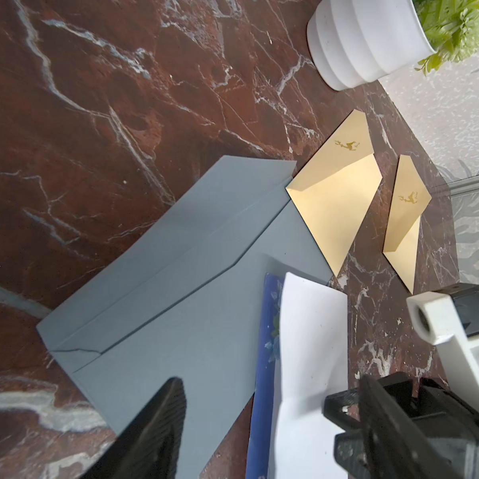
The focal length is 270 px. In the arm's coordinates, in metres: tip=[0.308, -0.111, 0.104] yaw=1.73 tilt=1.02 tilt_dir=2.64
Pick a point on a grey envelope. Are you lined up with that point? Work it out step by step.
Grey envelope: at (163, 318)
Where the gripper would land if it went straight down: (161, 361)
Offset right in the picture ≈ -0.001 m
Offset up in the picture ≈ 0.024 m
Picture right, in the arm's axes = (cos(yaw), sin(yaw)) = (cos(1.73), sin(1.73)) = (-0.159, 0.987)
Picture up, in the arm's axes = (-sin(yaw), cos(yaw)) = (-0.987, -0.159)
Move = offset right × picture right + offset up × picture up = -0.001 × (-0.159, 0.987) + 0.024 × (-0.987, -0.159) = (-0.024, -0.005) m
Goal = tip + move = (0.308, -0.111) + (-0.024, -0.005) = (0.284, -0.116) m
Distance to move = √((-0.024)² + (-0.005)²) = 0.025 m
Lined up (within 0.02 m)? 0.025 ≥ 0.02, so no
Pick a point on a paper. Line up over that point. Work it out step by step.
Paper: at (315, 306)
Where the gripper would land if it went straight down: (161, 361)
Offset right in the picture ≈ 0.145 m
Offset up in the picture ≈ 0.032 m
Picture right, in the arm's axes = (cos(yaw), sin(yaw)) = (cos(1.73), sin(1.73)) = (-0.159, 0.987)
Picture up, in the arm's axes = (-sin(yaw), cos(yaw)) = (-0.987, -0.159)
Move = offset right × picture right + offset up × picture up = 0.145 × (-0.159, 0.987) + 0.032 × (-0.987, -0.159) = (-0.055, 0.138) m
Goal = tip + move = (0.308, -0.111) + (-0.055, 0.138) = (0.253, 0.027) m
Distance to move = √((-0.055)² + 0.138²) = 0.149 m
Already lined up (within 0.02 m)? 0.149 ≥ 0.02, so no
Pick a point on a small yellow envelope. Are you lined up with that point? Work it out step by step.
Small yellow envelope: at (410, 198)
Where the gripper would land if it went straight down: (161, 361)
Offset right in the picture ≈ 0.378 m
Offset up in the picture ≈ 0.199 m
Picture right, in the arm's axes = (cos(yaw), sin(yaw)) = (cos(1.73), sin(1.73)) = (-0.159, 0.987)
Picture up, in the arm's axes = (-sin(yaw), cos(yaw)) = (-0.987, -0.159)
Move = offset right × picture right + offset up × picture up = 0.378 × (-0.159, 0.987) + 0.199 × (-0.987, -0.159) = (-0.257, 0.341) m
Goal = tip + move = (0.308, -0.111) + (-0.257, 0.341) = (0.051, 0.230) m
Distance to move = √((-0.257)² + 0.341²) = 0.427 m
Lined up (within 0.02 m)? 0.427 ≥ 0.02, so no
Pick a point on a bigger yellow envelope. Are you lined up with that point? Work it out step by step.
Bigger yellow envelope: at (333, 188)
Where the gripper would land if it went straight down: (161, 361)
Offset right in the picture ≈ 0.187 m
Offset up in the picture ≈ 0.161 m
Picture right, in the arm's axes = (cos(yaw), sin(yaw)) = (cos(1.73), sin(1.73)) = (-0.159, 0.987)
Picture up, in the arm's axes = (-sin(yaw), cos(yaw)) = (-0.987, -0.159)
Move = offset right × picture right + offset up × picture up = 0.187 × (-0.159, 0.987) + 0.161 × (-0.987, -0.159) = (-0.189, 0.159) m
Goal = tip + move = (0.308, -0.111) + (-0.189, 0.159) = (0.119, 0.048) m
Distance to move = √((-0.189)² + 0.159²) = 0.247 m
Lined up (within 0.02 m)? 0.247 ≥ 0.02, so no
